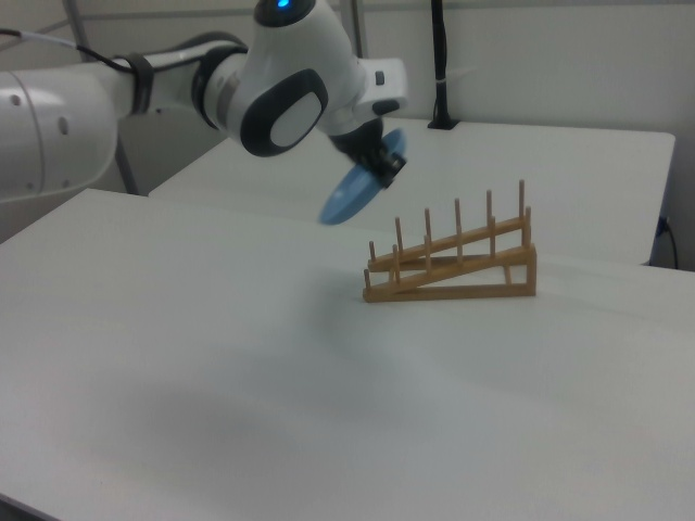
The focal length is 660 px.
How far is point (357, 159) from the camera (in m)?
0.926
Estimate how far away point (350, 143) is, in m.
0.848
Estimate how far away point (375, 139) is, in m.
0.858
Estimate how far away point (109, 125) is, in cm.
58.7
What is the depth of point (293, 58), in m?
0.694
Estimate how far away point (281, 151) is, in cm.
74.7
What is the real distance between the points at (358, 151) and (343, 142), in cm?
2.6
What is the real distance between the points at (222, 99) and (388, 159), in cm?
25.7
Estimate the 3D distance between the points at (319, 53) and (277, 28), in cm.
5.4
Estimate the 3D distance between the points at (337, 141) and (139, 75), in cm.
26.1
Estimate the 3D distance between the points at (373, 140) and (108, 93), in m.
0.359
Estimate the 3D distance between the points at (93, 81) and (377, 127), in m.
0.372
